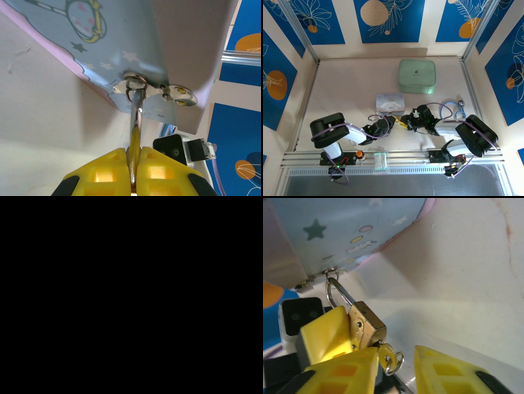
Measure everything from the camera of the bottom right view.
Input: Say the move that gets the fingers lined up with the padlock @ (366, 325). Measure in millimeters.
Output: 16 mm left; 18 mm up
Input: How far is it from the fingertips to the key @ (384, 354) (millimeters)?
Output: approx. 8 mm
